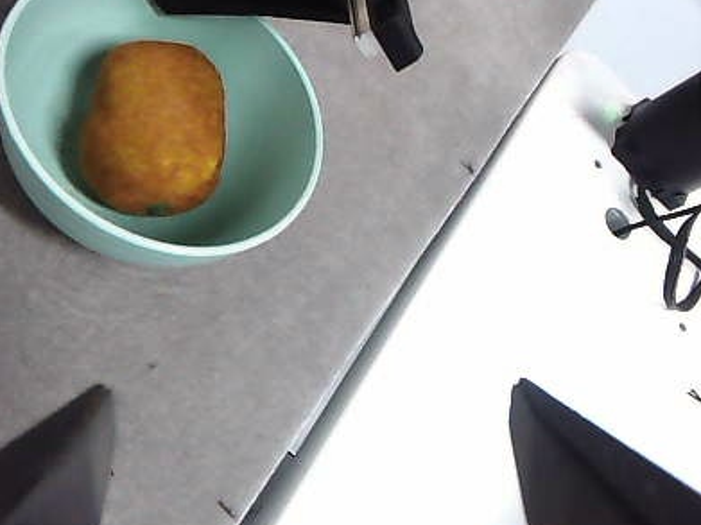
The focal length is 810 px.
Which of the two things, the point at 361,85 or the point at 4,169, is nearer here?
the point at 4,169

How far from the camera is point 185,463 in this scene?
12.15 inches

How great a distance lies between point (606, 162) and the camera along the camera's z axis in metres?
0.50

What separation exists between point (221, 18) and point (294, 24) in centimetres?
8.6

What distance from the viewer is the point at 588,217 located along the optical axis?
476 mm

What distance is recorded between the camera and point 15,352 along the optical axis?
287mm

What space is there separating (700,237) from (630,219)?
6.5 cm

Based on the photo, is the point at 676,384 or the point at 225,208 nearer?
the point at 225,208

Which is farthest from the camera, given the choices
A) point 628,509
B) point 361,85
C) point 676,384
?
point 676,384

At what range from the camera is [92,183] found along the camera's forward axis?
30.9 cm

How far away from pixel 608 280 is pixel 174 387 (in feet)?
0.87

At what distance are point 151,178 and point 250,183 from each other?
0.04 metres

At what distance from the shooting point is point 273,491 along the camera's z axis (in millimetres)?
325

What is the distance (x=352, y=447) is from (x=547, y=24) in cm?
31.0

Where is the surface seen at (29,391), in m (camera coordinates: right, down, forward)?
(-0.113, 0.045, 0.286)

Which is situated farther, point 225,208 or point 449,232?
point 449,232

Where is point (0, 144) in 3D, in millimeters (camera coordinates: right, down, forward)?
(-134, -45, 306)

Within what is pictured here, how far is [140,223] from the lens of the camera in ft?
1.06

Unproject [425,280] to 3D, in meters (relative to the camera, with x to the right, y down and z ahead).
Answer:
(0.036, 0.009, 0.397)

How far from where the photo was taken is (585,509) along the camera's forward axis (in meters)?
0.10

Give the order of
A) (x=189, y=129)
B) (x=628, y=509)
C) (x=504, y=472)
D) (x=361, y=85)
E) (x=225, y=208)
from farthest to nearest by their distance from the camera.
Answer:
(x=361, y=85), (x=504, y=472), (x=225, y=208), (x=189, y=129), (x=628, y=509)

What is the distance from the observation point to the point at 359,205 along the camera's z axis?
0.39 meters

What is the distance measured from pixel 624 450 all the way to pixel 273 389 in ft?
0.81
